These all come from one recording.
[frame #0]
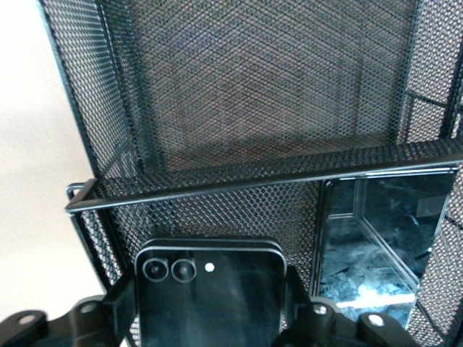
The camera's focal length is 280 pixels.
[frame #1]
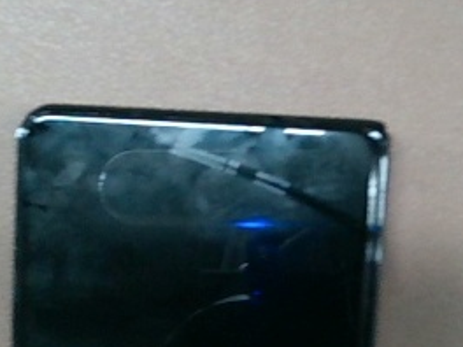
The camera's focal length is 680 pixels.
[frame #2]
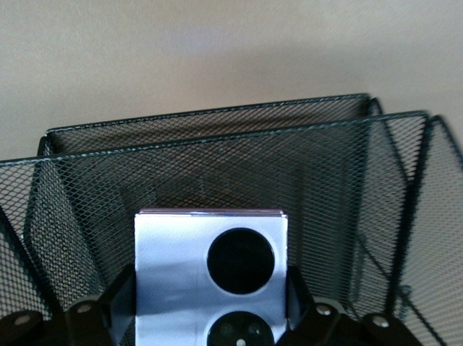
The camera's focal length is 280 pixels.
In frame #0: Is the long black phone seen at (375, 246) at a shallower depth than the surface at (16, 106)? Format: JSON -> {"result": true}
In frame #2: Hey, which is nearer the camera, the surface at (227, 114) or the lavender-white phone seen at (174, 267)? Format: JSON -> {"result": "lavender-white phone seen at (174, 267)"}
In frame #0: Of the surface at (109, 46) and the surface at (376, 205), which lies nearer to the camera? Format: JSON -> {"result": "surface at (376, 205)"}
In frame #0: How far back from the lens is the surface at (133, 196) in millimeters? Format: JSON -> {"result_mm": 120}
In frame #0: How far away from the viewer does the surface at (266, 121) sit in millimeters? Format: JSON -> {"result_mm": 266}
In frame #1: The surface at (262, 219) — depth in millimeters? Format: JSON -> {"result_mm": 130}
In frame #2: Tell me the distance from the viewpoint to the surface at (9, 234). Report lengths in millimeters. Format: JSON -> {"result_mm": 150}
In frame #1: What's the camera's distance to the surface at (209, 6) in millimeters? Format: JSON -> {"result_mm": 140}
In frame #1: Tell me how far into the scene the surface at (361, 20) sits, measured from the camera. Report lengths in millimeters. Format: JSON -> {"result_mm": 138}
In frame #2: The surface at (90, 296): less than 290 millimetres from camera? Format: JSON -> {"result": true}
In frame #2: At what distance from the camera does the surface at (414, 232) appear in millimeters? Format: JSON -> {"result_mm": 181}
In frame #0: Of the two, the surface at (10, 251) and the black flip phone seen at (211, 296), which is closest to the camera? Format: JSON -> {"result": "black flip phone seen at (211, 296)"}
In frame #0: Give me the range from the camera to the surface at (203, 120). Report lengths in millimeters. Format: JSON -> {"result_mm": 261}
